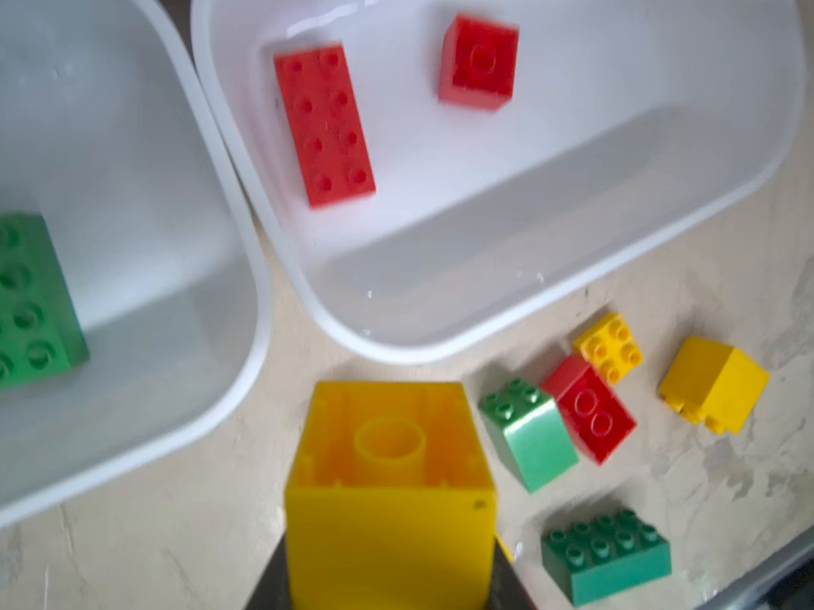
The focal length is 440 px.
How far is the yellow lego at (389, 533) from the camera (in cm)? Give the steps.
Actual size ≈ 3.2 cm
Opposite edges: (286, 533), (494, 534)
Size in the image = √((494 − 286)² + (534 − 533)²) = 208 px
Distance = focal length × actual size / size in the image = 440 × 3.2 / 208 = 6.8 cm
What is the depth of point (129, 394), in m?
0.206
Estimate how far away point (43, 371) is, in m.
0.180
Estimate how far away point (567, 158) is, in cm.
24.2
